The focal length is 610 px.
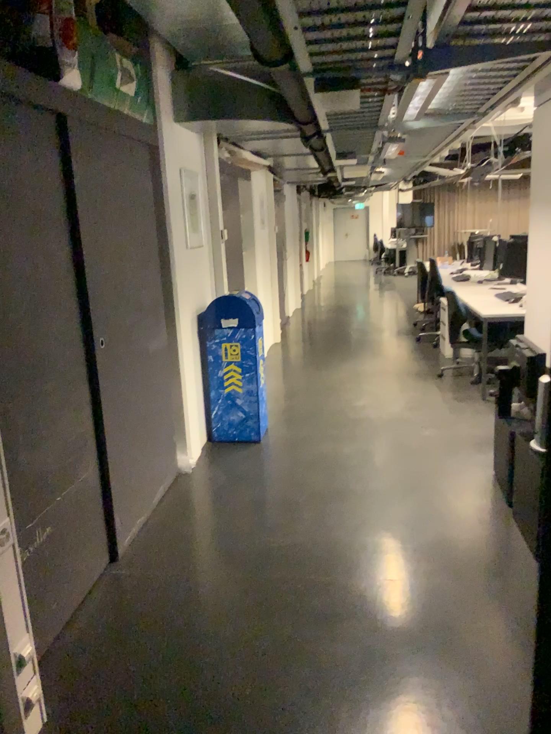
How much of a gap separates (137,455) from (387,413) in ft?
7.60

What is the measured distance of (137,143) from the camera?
3.30m

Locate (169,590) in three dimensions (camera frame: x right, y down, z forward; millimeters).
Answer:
(-457, 1010, 2658)

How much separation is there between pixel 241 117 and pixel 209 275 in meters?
1.20

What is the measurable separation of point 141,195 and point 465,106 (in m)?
1.89

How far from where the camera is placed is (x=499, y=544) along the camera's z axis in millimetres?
2885

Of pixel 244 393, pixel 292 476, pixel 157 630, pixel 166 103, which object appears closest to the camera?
pixel 157 630

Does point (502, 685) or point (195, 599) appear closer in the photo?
point (502, 685)

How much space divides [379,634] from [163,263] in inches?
95.6

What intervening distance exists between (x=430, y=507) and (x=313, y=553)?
0.77 m

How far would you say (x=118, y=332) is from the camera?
9.75 ft

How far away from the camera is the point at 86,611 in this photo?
2521mm

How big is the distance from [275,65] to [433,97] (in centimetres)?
101

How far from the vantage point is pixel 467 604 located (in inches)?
97.0

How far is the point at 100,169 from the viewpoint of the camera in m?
2.81

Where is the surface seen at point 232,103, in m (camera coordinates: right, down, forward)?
(-0.27, -1.63, 3.88)

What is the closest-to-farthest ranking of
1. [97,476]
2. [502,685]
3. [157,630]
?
[502,685], [157,630], [97,476]

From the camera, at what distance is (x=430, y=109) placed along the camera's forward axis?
3443 mm

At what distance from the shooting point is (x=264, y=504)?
3441mm

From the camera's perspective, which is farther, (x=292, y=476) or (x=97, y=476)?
(x=292, y=476)

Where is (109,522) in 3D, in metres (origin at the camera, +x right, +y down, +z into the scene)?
(-0.78, 0.77, 2.86)

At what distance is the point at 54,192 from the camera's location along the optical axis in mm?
2416

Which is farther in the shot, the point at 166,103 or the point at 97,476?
the point at 166,103
